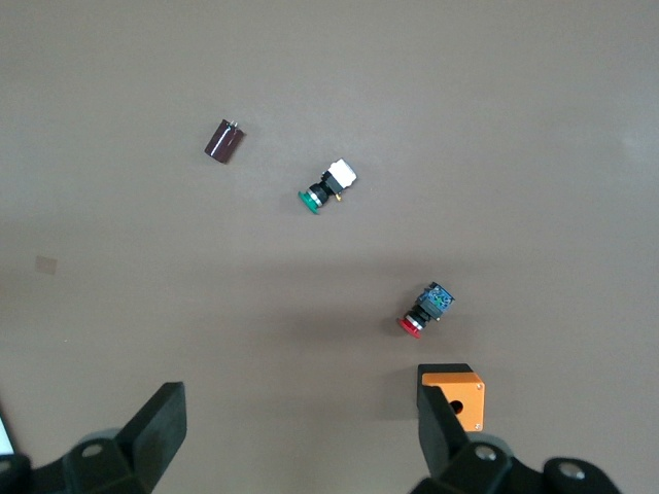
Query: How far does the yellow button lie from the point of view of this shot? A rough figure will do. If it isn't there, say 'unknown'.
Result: unknown
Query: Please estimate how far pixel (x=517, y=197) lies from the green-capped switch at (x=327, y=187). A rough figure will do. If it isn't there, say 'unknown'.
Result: About 267 mm
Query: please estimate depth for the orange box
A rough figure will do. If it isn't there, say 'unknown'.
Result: About 538 mm
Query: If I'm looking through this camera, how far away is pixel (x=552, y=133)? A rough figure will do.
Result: About 546 mm
